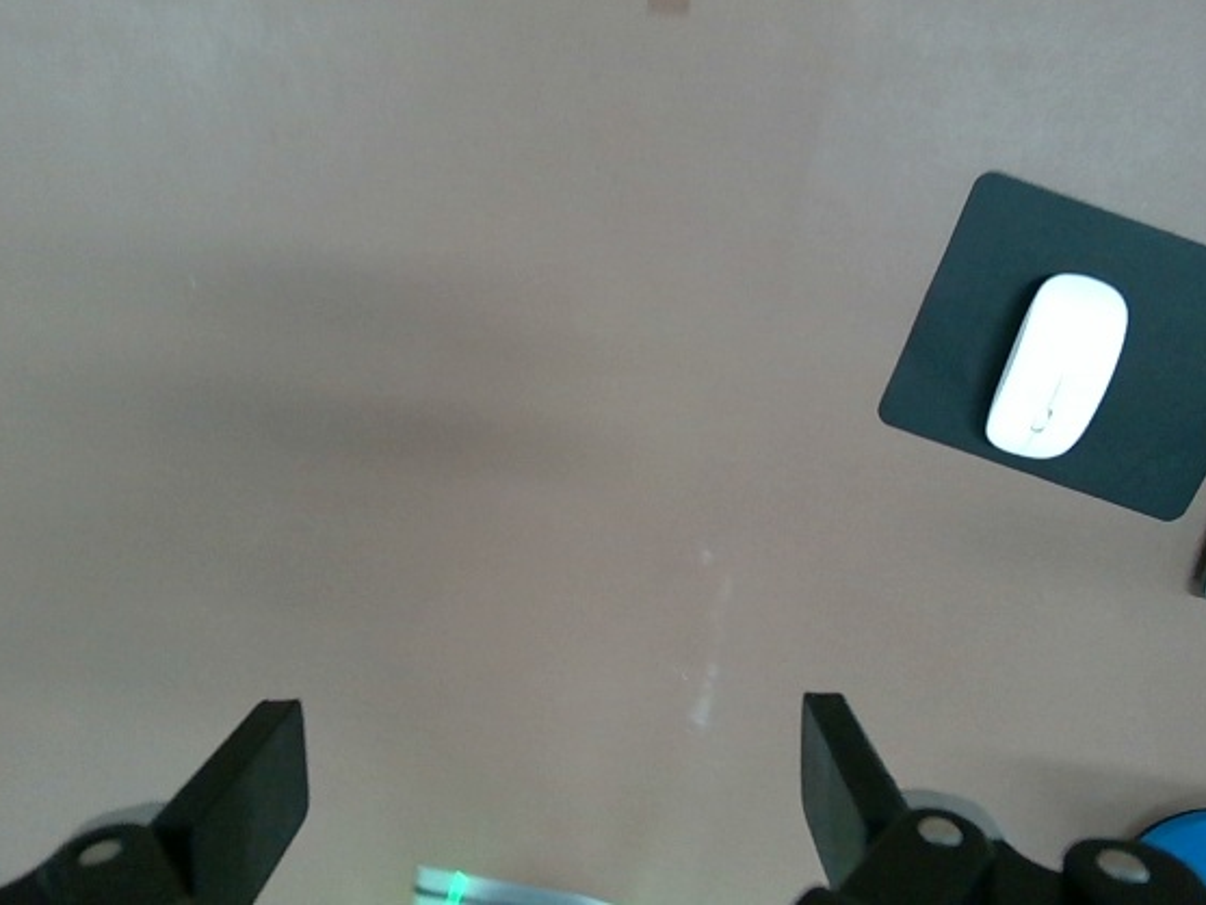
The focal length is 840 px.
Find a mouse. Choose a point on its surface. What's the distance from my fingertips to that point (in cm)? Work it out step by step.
Where the fingertips would meet: pixel (558, 712), depth ≈ 16.4 cm
Mouse: pixel (1064, 358), depth ≈ 47.8 cm
Ahead = object depth − fingertip depth = 47.8 − 16.4 = 31.4 cm
Right of the fingertips ≈ 27.0 cm
Down from the fingertips ≈ -8.3 cm
Total distance = √(ahead² + right² + down²) = √(31.4² + 27.0² + (-8.3)²) = 42.2 cm
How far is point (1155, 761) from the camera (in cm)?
57.2
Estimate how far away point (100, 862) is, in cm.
10.1
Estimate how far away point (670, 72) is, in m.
0.481
